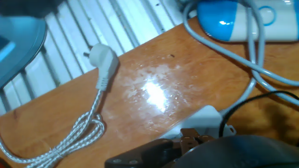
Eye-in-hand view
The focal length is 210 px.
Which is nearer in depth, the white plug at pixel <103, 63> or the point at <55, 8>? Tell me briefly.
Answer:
The closer one is the white plug at pixel <103, 63>.
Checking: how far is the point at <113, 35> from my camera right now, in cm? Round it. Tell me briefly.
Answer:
About 34 cm from the camera.
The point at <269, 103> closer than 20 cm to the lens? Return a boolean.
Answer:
false
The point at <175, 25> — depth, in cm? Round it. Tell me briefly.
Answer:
I'd estimate 33 cm.
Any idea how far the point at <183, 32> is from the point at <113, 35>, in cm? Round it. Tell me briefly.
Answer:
It's about 11 cm.
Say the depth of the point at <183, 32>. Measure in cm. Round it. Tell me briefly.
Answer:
It's 33 cm away.
